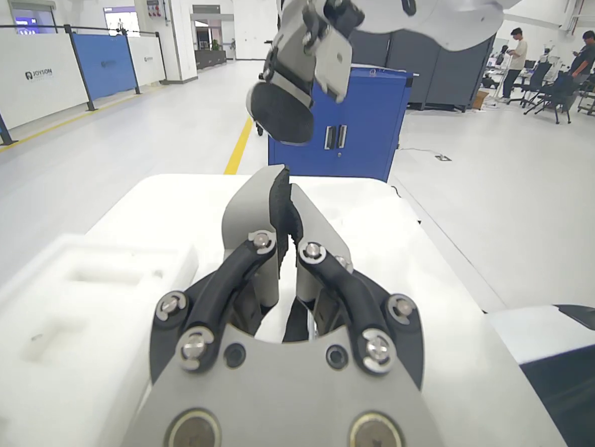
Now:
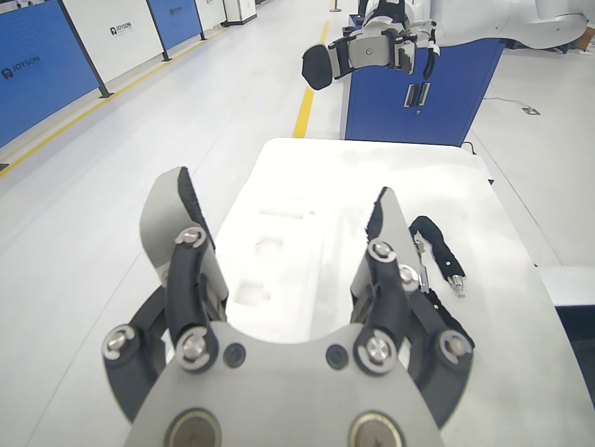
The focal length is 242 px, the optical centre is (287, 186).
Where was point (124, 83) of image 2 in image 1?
[34, 130]
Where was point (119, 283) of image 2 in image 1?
out of view
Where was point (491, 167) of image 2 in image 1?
[417, 209]
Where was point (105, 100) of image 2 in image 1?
[6, 147]
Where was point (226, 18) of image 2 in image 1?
[165, 77]
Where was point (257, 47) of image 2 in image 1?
[193, 103]
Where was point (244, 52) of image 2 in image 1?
[179, 107]
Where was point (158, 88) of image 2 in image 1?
[73, 137]
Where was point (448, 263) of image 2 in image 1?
hidden
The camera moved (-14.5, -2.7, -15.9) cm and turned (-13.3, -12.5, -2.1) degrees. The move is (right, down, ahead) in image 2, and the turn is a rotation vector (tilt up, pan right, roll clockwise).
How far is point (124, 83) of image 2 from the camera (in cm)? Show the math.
Match in image 1: (34, 130)
Lens distortion: too large to triangulate
Depth ≈ 320.6 cm
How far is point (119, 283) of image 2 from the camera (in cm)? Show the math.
Match in image 1: out of view, so can't triangulate
Depth ≈ 108.7 cm
